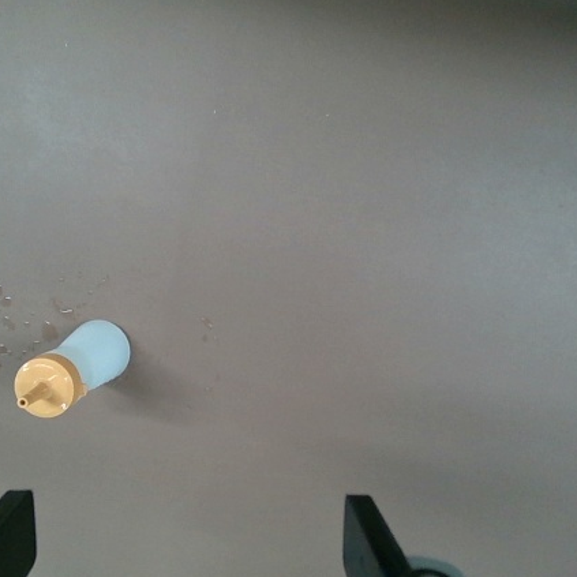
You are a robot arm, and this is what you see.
How far forward must the end effector still travel before its fingertips draw even with the sauce bottle near x=72, y=373? No need to be exact. Tell me briefly. 11 in along the approach axis.
How much lateral travel brings the tool tip in line with the sauce bottle near x=72, y=373? No need to be exact. Tell me briefly. 5 in to the left, roughly.
